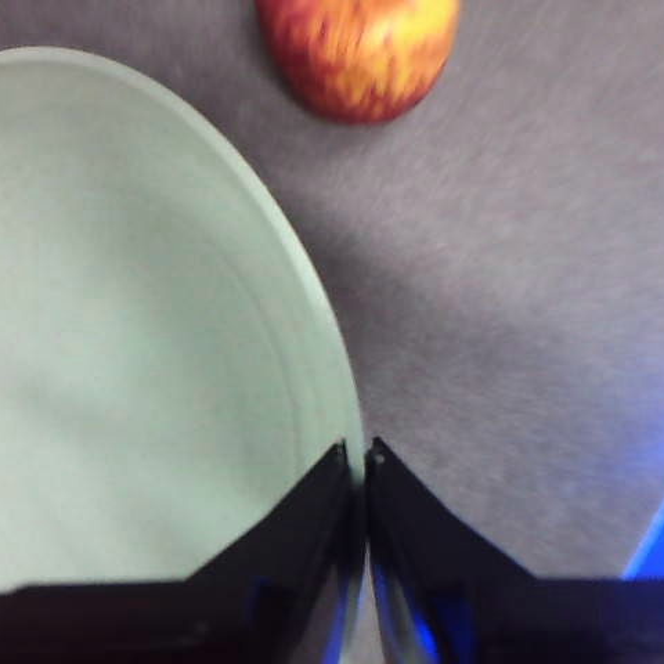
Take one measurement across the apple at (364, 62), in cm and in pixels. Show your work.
Physical size: about 6.3 cm
Endpoints: (273, 62), (446, 62)
Size in the image = 446 - 273 = 173 px
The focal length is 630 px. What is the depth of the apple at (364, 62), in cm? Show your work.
Distance from the camera = focal length * physical size / size in the image = 630 * 6.3 / 173 = 22.9 cm
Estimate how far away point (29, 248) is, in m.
0.18
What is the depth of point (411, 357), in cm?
25.5
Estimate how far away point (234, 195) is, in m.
0.15
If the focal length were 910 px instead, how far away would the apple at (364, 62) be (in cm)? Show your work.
Distance from the camera = focal length * physical size / size in the image = 910 * 6.3 / 173 = 33.1 cm
